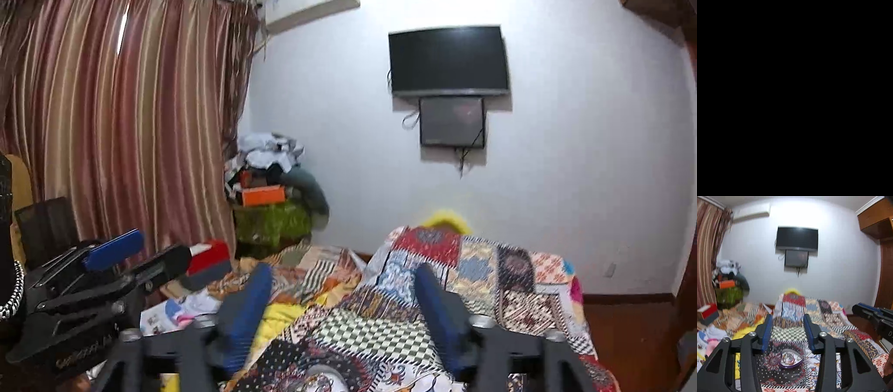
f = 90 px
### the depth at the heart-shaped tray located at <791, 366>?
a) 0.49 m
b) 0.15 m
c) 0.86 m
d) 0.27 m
d) 0.27 m

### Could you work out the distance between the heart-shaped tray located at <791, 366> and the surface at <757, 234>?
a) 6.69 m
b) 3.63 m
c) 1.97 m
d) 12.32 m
c) 1.97 m

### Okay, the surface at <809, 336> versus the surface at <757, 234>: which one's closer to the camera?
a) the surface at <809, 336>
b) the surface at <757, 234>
a) the surface at <809, 336>

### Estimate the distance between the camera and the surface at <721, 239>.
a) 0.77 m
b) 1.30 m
b) 1.30 m

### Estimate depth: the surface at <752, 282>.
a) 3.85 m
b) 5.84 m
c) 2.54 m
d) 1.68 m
d) 1.68 m

